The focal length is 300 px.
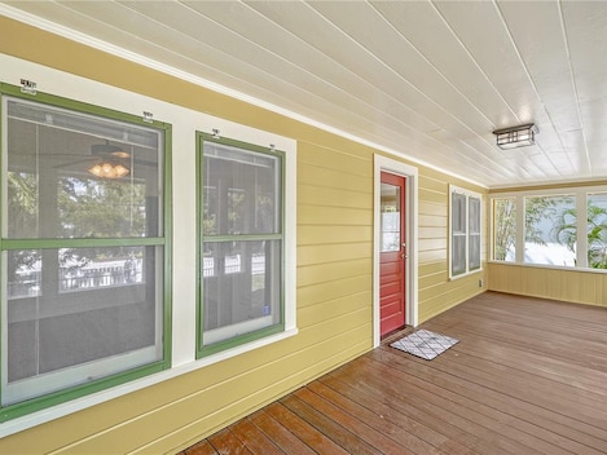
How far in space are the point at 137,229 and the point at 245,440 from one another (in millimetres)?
1500

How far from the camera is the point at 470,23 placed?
4.38 ft

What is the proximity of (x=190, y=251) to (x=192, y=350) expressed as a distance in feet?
2.06

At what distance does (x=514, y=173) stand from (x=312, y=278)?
4.39m

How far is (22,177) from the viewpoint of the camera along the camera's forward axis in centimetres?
134

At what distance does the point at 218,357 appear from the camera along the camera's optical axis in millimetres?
1977

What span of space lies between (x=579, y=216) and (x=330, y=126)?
5.64 m

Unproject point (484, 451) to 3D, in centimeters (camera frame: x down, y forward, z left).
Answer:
(139, 185, -112)

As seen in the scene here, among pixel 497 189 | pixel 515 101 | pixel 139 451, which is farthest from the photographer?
pixel 497 189

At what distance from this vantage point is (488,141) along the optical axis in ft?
10.2

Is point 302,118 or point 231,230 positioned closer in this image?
point 231,230

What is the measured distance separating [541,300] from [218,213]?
650cm

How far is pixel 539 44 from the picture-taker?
1.48m

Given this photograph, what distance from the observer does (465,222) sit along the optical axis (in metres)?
5.43

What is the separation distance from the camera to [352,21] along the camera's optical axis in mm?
1329

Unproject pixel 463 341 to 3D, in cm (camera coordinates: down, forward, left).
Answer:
(138, 359, -193)

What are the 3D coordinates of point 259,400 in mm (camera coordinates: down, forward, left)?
(1308, 2246, 334)

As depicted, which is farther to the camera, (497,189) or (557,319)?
(497,189)

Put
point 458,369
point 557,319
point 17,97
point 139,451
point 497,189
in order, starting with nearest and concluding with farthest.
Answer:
point 17,97 < point 139,451 < point 458,369 < point 557,319 < point 497,189

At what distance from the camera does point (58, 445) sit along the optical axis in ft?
4.65

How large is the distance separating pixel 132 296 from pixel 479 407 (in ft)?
8.50

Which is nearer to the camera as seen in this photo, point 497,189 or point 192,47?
point 192,47

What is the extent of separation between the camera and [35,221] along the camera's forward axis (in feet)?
4.48
